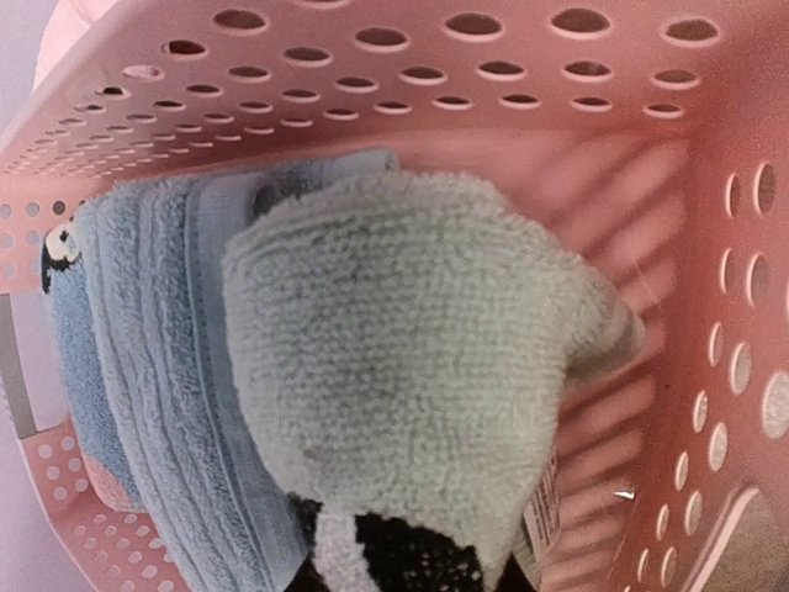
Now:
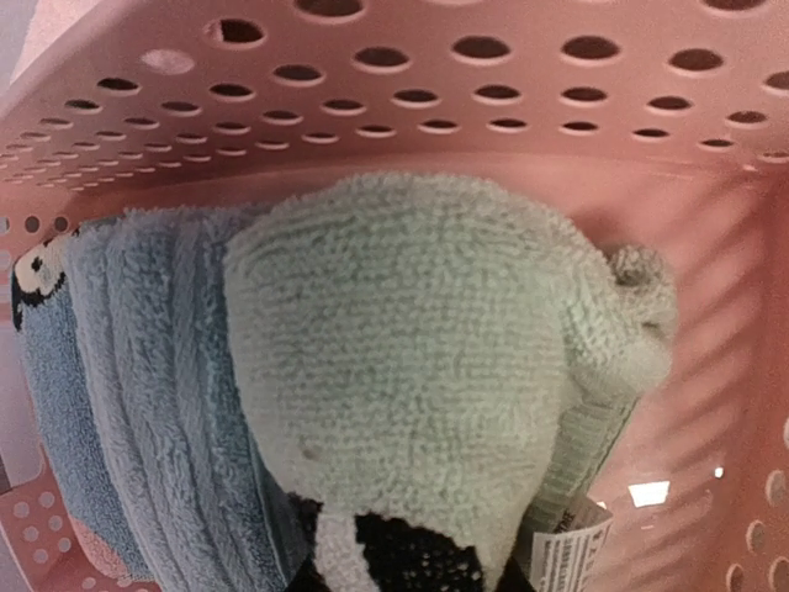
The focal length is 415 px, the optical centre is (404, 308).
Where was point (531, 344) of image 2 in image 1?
moved
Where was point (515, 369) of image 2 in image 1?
moved
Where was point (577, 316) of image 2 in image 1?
moved
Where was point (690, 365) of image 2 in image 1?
hidden
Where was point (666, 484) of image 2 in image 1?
hidden
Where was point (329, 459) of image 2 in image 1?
moved
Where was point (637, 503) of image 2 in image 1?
hidden
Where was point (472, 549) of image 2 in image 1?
on the gripper
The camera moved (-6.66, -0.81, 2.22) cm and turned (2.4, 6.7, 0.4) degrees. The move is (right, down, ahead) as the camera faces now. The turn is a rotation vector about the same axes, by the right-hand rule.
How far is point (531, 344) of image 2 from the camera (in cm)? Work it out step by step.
In image 1: it moved, so can't triangulate
Depth by eye ≈ 6.4 cm
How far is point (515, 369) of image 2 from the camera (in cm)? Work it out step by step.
In image 1: it moved, so can't triangulate
Depth by eye ≈ 6.3 cm
